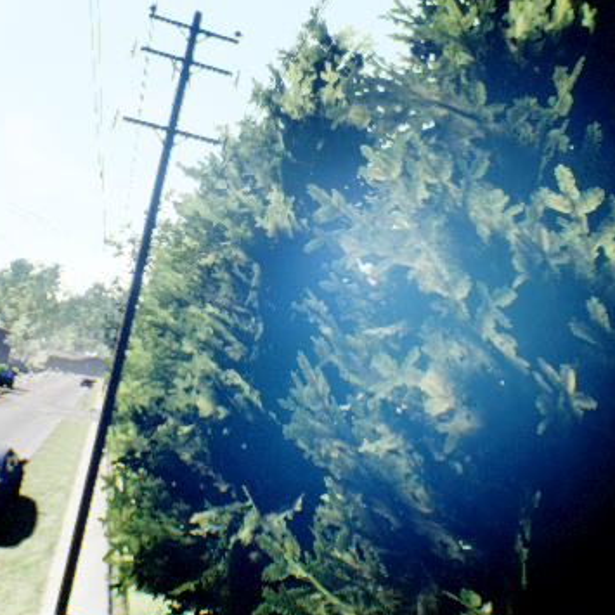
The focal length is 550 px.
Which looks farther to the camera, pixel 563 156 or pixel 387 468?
pixel 387 468

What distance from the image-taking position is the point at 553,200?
2.70m

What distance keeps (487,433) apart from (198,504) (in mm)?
7261

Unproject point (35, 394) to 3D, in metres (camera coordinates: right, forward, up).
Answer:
(-29.28, 60.65, -8.90)

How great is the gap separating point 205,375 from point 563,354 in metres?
6.20

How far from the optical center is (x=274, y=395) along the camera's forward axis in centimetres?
807

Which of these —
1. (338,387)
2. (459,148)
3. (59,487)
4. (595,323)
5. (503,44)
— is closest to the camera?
(595,323)

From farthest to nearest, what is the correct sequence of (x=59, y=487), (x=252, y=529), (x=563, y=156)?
(x=59, y=487), (x=252, y=529), (x=563, y=156)

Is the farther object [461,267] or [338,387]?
[338,387]

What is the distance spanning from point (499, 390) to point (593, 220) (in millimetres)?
1030

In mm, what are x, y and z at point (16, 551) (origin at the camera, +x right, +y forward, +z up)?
(-6189, 12499, -5048)

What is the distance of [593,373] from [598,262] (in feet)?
2.25

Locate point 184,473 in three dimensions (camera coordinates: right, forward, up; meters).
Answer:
(-2.07, 9.78, -2.69)

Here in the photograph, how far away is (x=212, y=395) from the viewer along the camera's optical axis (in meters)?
8.04

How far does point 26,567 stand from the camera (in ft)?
38.5

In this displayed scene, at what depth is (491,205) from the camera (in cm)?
294

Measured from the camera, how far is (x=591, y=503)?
327 centimetres

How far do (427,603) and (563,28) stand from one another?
362cm

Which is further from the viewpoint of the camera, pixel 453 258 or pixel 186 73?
pixel 186 73

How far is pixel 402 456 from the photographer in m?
3.70

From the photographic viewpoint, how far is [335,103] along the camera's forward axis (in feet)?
30.1

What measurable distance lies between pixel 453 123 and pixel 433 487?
239cm

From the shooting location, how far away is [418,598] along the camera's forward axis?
3.33 m
